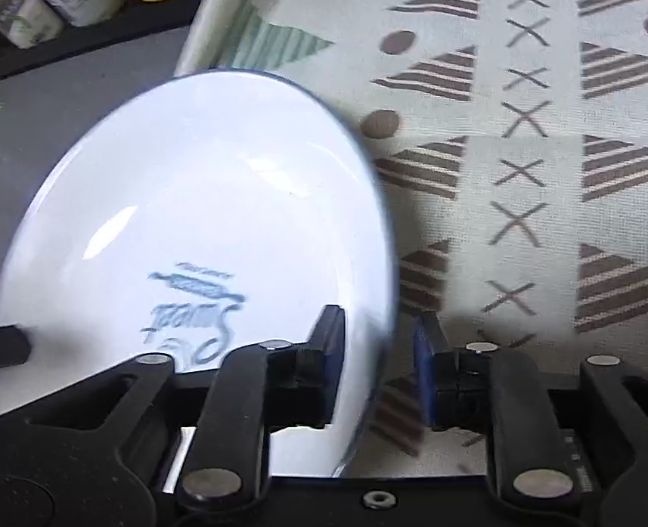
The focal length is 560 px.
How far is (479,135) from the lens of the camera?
206mm

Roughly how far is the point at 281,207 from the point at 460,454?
10.4cm

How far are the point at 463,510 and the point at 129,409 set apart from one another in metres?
0.049

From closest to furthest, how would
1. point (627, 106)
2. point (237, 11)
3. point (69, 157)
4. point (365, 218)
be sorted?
point (365, 218), point (627, 106), point (69, 157), point (237, 11)

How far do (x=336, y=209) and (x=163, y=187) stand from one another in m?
0.085

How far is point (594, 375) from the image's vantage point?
8.2 cm

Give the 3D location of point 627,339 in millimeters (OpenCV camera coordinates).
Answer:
(96, 27, 161)

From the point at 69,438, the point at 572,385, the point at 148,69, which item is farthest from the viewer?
the point at 148,69

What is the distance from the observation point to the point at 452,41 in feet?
0.742

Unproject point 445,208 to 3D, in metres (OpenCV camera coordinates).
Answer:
(0.044, -0.020, 0.202)

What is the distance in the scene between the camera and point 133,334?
0.215 metres

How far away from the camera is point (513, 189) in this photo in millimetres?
193

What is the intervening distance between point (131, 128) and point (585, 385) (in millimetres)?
195

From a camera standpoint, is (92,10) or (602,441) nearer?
(602,441)

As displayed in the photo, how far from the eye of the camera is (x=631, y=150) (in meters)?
0.177

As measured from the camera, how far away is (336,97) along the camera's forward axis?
0.243m

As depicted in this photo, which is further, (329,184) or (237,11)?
(237,11)

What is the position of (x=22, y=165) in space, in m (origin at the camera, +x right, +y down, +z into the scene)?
(-0.218, -0.062, 0.359)

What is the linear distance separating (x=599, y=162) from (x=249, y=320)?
13.6 centimetres

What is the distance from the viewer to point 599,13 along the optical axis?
20.0cm

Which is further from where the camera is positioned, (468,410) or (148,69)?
(148,69)

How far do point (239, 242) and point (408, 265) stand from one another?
62 mm

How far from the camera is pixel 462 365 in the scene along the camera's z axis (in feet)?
0.330
